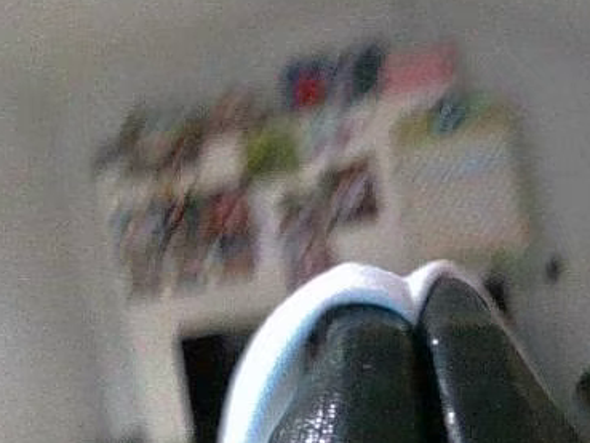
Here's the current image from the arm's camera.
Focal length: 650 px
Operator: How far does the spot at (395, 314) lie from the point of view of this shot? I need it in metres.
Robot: 0.082
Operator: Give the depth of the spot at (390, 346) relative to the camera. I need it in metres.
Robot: 0.073
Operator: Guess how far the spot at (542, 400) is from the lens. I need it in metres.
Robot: 0.066
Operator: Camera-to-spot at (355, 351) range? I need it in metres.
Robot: 0.072
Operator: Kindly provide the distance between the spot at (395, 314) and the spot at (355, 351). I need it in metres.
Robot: 0.012
